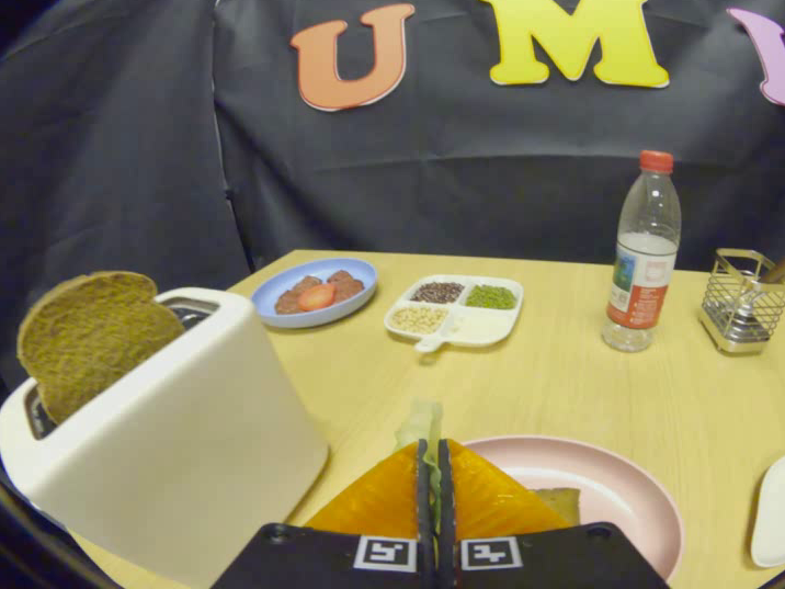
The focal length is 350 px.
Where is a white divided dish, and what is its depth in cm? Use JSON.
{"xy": [477, 327], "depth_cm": 40.3}
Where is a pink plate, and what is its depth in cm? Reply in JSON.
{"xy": [546, 461], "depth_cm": 21.5}
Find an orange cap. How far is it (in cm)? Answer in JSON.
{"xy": [658, 159], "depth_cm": 25.4}
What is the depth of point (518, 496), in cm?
9.0
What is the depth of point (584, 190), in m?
0.622
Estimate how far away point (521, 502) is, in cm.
8.6
